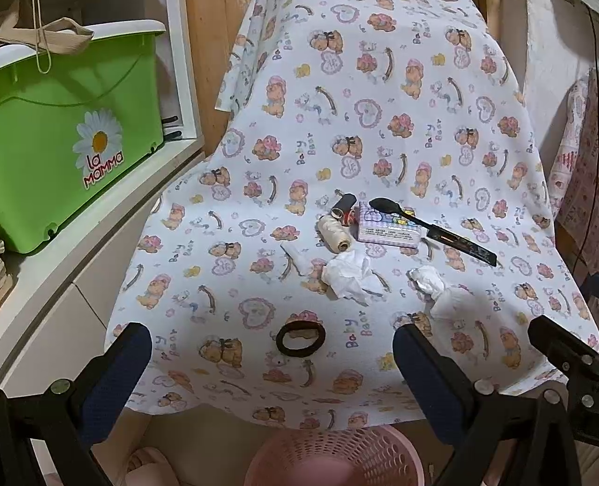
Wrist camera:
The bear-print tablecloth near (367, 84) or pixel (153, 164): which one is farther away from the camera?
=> pixel (153, 164)
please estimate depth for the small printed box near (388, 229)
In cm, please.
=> 30.9 cm
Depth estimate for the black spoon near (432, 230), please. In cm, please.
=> 33.6 cm
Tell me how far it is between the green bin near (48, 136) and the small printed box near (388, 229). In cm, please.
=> 43.6 cm
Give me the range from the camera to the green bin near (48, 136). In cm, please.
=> 24.2 cm
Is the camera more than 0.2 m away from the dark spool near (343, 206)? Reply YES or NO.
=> YES
